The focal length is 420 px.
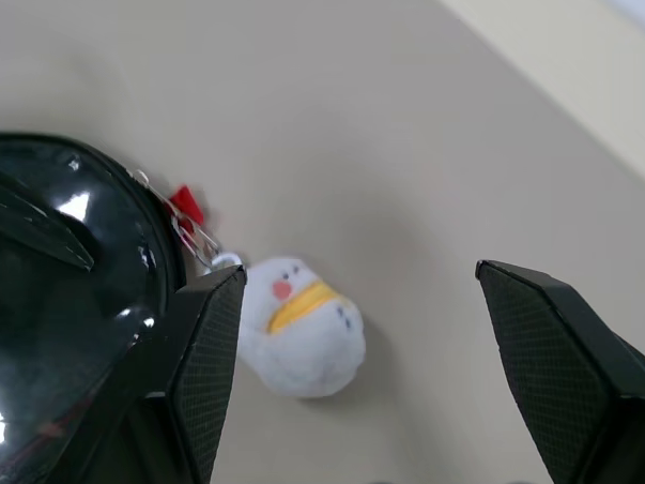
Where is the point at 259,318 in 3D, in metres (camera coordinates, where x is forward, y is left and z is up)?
(0.169, 0.025, -0.031)

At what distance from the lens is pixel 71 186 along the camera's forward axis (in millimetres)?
195

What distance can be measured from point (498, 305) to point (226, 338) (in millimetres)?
61

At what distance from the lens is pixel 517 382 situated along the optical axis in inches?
3.40

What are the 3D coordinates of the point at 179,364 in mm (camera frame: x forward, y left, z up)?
(63, 21, -18)

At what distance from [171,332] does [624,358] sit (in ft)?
0.233

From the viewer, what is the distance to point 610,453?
2.48 inches

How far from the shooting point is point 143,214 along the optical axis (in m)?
0.195

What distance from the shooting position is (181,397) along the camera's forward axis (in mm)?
61

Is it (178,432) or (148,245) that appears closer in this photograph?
(178,432)

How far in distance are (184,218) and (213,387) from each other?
0.468 ft

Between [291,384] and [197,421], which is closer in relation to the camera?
[197,421]

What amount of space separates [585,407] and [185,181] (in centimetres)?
19.9

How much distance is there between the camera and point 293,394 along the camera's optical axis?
6.57 inches

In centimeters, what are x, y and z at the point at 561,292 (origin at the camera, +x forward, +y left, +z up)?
(7.7, -4.4, -0.9)

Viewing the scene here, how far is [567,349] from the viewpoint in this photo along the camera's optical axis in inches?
2.69

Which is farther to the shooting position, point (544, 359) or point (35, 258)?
point (35, 258)

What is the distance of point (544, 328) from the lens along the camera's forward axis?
0.246ft

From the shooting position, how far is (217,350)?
0.256 feet

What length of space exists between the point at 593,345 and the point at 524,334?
17mm

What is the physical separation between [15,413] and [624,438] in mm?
207
